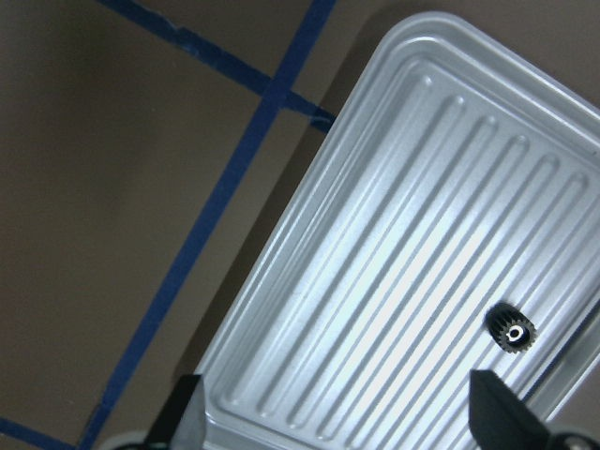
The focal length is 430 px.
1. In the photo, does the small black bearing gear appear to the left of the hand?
no
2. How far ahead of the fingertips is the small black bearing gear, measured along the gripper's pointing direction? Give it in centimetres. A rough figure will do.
8
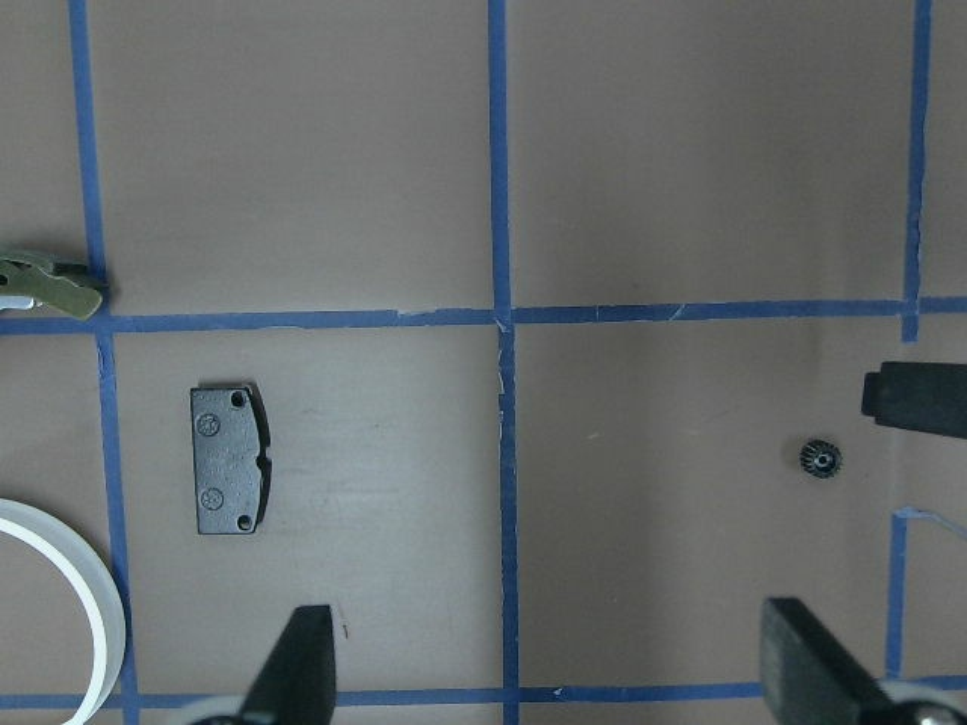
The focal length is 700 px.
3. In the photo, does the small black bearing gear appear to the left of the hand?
no
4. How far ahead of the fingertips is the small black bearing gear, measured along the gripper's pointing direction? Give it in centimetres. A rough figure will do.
26
